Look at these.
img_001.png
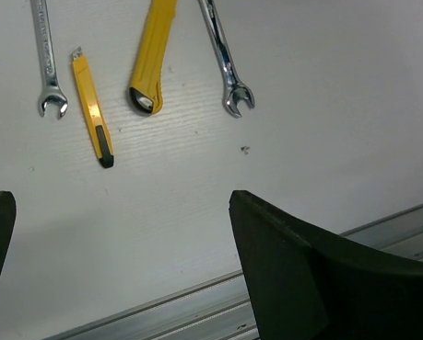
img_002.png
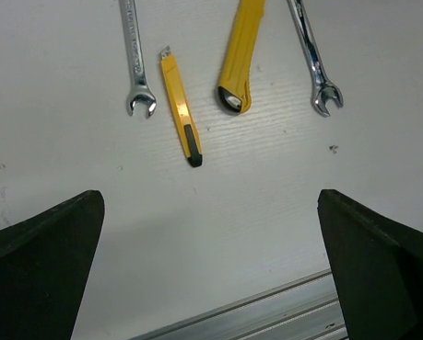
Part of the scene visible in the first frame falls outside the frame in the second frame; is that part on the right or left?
Right.
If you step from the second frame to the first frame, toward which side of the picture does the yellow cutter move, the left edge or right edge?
Left edge.
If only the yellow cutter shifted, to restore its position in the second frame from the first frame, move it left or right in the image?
Right.
